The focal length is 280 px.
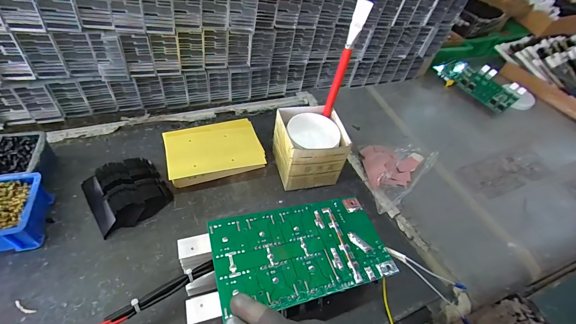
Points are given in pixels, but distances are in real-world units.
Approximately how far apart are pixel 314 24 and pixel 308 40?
0.041 metres

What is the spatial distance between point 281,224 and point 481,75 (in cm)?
122.1

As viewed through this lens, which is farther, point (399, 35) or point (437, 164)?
point (399, 35)

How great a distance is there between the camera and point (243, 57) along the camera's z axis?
0.635 metres

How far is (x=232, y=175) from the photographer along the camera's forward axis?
0.535 m

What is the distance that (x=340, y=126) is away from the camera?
20.40 inches

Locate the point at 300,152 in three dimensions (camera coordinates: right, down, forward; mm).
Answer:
(21, -15, 462)

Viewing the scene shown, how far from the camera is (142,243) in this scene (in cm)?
42.7

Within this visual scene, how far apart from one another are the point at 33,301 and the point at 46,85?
0.382m

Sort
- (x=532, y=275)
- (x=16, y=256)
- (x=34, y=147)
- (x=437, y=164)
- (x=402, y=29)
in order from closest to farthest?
(x=16, y=256) → (x=34, y=147) → (x=532, y=275) → (x=437, y=164) → (x=402, y=29)

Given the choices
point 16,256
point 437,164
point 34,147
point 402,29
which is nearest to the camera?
point 16,256

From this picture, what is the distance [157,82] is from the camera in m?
0.599

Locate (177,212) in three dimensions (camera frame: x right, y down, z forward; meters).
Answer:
(-0.185, 0.085, 0.470)

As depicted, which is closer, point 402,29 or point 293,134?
point 293,134

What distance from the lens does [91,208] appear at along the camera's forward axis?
449 mm

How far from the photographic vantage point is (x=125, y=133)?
22.48 inches

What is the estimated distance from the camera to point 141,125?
59.6 centimetres

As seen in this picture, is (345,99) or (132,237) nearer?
(132,237)

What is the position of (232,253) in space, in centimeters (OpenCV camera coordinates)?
(-6.7, 11.1, 34.1)

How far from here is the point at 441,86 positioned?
40.49 inches

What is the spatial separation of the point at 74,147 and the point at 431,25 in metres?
0.947

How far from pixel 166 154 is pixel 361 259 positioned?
358 mm

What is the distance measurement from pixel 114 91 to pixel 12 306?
40.4 centimetres
